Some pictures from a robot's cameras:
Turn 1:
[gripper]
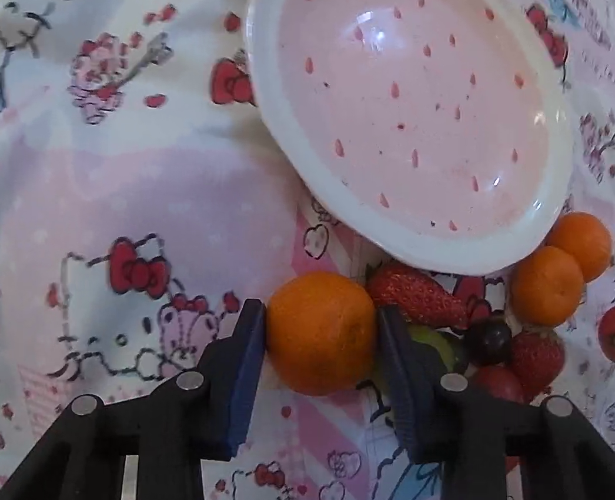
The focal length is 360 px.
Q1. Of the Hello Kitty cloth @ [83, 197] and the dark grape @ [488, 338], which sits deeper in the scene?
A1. the dark grape

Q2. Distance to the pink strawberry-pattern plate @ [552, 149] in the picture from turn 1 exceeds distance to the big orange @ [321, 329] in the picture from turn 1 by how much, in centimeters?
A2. roughly 7.0 cm

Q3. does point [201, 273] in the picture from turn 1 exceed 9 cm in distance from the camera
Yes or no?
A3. yes

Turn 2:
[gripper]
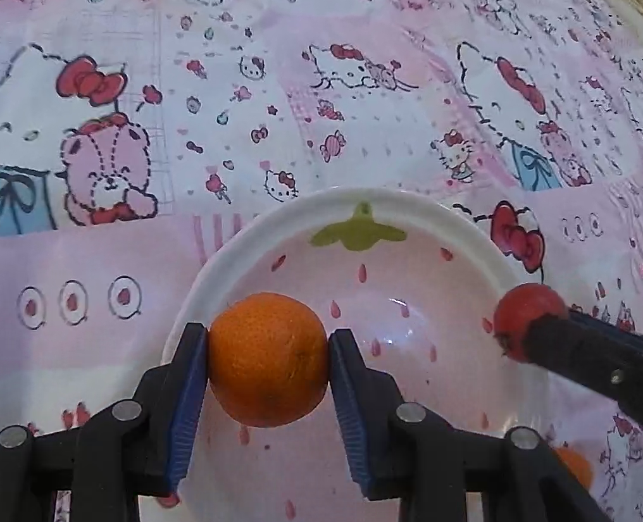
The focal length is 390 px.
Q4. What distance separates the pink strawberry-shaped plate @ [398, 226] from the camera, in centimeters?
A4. roughly 19.9 cm

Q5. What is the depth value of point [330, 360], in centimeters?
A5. roughly 11.4 cm

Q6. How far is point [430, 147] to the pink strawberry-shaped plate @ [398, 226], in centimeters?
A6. roughly 6.4 cm

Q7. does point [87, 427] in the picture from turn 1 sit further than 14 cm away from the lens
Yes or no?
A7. no

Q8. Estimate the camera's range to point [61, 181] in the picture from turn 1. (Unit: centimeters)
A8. roughly 10.5 cm

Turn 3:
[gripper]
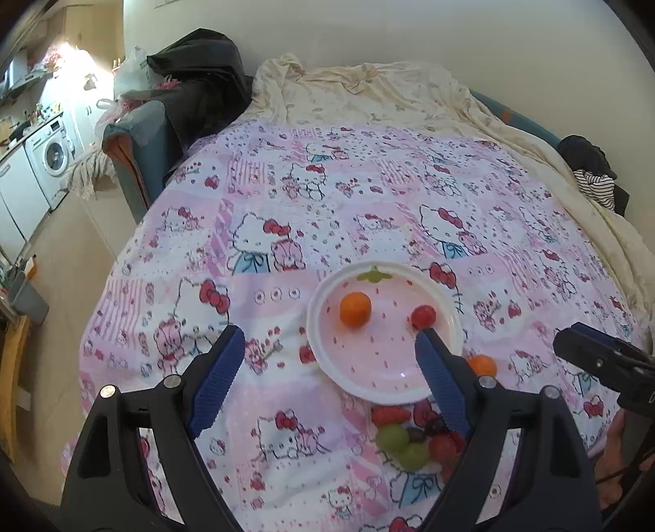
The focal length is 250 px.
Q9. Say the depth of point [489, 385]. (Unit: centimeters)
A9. roughly 6.5 cm

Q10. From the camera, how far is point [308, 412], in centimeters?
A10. roughly 22.3 cm

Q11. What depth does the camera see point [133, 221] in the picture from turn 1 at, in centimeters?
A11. roughly 11.3 cm

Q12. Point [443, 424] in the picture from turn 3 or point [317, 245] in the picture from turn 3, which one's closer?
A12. point [443, 424] in the picture from turn 3

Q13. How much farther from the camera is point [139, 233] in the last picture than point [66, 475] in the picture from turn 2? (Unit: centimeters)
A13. 24.6 cm

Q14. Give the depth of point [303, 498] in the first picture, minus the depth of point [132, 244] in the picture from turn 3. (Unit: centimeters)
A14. -17.5 cm

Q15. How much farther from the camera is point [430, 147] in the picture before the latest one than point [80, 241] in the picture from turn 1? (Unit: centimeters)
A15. 11.9 cm

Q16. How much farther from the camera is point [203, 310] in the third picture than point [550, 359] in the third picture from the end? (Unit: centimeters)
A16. 13.0 cm

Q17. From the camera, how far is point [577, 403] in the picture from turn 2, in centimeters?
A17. roughly 20.9 cm

